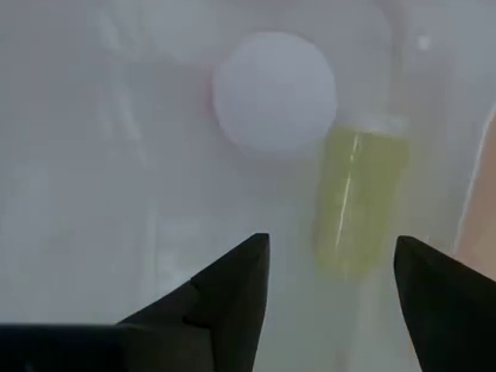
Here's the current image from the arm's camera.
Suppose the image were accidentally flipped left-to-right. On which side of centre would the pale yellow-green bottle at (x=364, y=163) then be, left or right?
Left.
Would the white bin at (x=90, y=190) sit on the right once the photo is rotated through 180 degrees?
Yes.
